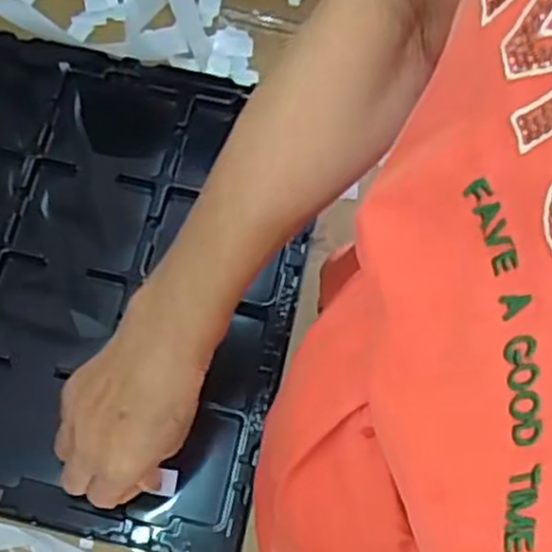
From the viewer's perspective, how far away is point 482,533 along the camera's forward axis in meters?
0.187

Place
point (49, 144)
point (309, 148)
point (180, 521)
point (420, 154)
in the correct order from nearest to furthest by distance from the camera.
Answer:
point (420, 154) < point (309, 148) < point (180, 521) < point (49, 144)

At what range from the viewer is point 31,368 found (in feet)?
1.693

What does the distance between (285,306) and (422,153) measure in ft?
1.057

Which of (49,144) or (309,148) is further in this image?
(49,144)

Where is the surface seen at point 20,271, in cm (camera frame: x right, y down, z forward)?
(-18.9, -0.4, 54.7)

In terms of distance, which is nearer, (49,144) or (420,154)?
(420,154)

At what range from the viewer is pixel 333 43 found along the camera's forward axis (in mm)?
369

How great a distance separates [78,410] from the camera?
16.93 inches

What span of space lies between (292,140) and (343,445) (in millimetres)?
151

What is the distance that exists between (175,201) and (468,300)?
0.396 metres

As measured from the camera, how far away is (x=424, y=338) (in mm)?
231

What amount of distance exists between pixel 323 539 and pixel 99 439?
16.5 centimetres

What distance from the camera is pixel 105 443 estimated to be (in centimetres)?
42.1

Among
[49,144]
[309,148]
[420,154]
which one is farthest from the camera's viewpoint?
[49,144]

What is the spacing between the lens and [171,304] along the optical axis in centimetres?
40.8

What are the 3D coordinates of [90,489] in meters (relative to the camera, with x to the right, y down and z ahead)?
(-0.116, 0.133, 0.453)

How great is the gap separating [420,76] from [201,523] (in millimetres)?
292

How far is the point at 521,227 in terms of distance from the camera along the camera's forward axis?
20.8 cm

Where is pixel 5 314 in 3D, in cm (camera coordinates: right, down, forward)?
(-19.6, 2.7, 53.1)

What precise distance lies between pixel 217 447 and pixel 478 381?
0.327m

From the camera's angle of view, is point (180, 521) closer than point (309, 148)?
No

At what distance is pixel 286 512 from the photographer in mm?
334
